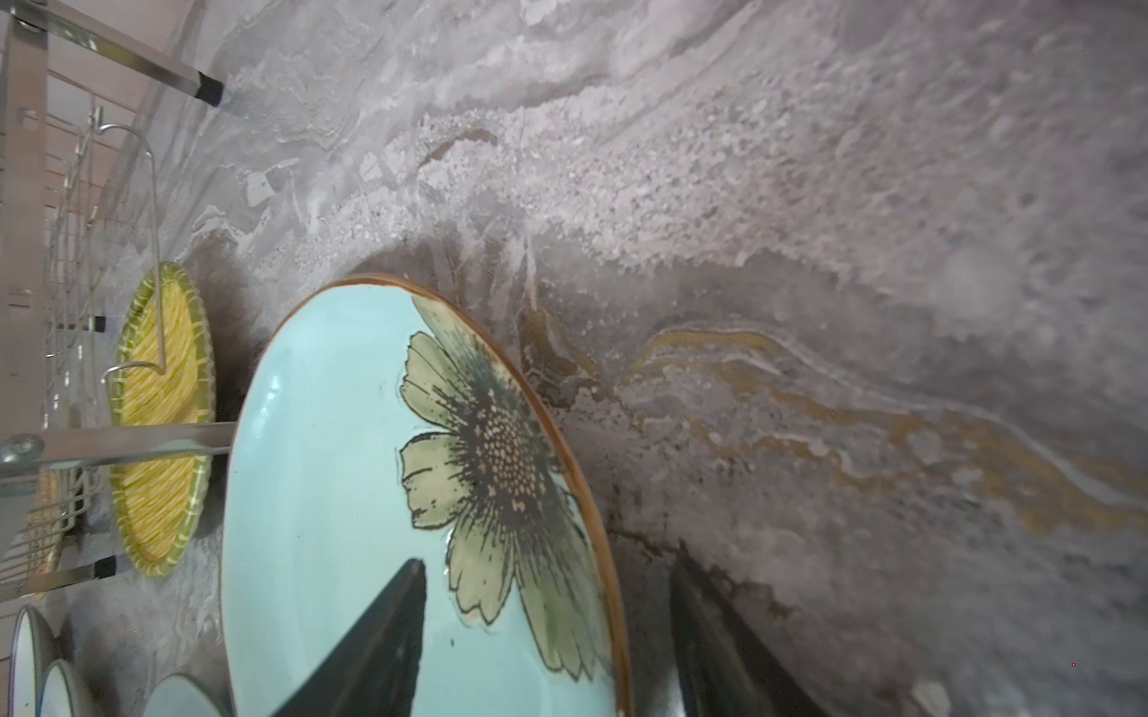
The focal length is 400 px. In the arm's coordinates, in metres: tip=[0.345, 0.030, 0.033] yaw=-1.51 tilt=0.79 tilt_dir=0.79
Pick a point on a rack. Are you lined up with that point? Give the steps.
Rack: at (124, 444)
Spot straight below the gripper: (556, 570)
Error right in the picture ~ -0.186 m
Error up in the picture ~ 0.021 m
Picture right, in the arm's axes = (cos(yaw), sin(yaw)) = (cos(-1.51), sin(-1.51)) = (0.061, -0.998)
Picture up, in the arm's axes = (-sin(yaw), cos(yaw)) = (0.998, 0.061)
Move = error right * picture right + error up * picture up = -0.186 * (0.061, -0.998) + 0.021 * (0.998, 0.061) = (0.010, 0.187) m
New position = tip + move = (0.345, 0.030) + (0.010, 0.187) = (0.355, 0.217) m
Length of the move = sqrt(0.010**2 + 0.187**2) = 0.187 m
Lined up (within 0.02 m)? 0.187 >= 0.02, so no
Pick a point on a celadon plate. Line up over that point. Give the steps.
Celadon plate: at (323, 496)
Spot straight below the gripper: (556, 570)
Error right in the picture ~ -0.119 m
Error up in the picture ~ 0.000 m
Picture right, in the arm's axes = (cos(yaw), sin(yaw)) = (cos(-1.51), sin(-1.51)) = (0.061, -0.998)
Picture up, in the arm's axes = (-sin(yaw), cos(yaw)) = (0.998, 0.061)
Move = error right * picture right + error up * picture up = -0.119 * (0.061, -0.998) + 0.000 * (0.998, 0.061) = (-0.007, 0.119) m
New position = tip + move = (0.345, 0.030) + (-0.007, 0.119) = (0.338, 0.149) m
Length of the move = sqrt((-0.007)**2 + 0.119**2) = 0.119 m
Lined up already (within 0.02 m)? 0.119 >= 0.02, so no
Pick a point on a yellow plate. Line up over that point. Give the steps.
Yellow plate: at (168, 496)
Spot straight below the gripper: (556, 570)
Error right in the picture ~ -0.291 m
Error up in the picture ~ -0.020 m (as if seen from straight overhead; perspective puts the point's pixel above the landing spot)
Picture right, in the arm's axes = (cos(yaw), sin(yaw)) = (cos(-1.51), sin(-1.51)) = (0.061, -0.998)
Picture up, in the arm's axes = (-sin(yaw), cos(yaw)) = (0.998, 0.061)
Move = error right * picture right + error up * picture up = -0.291 * (0.061, -0.998) + (-0.020) * (0.998, 0.061) = (-0.038, 0.289) m
New position = tip + move = (0.345, 0.030) + (-0.038, 0.289) = (0.307, 0.319) m
Length of the move = sqrt((-0.038)**2 + 0.289**2) = 0.291 m
Lined up already (within 0.02 m)? 0.291 >= 0.02, so no
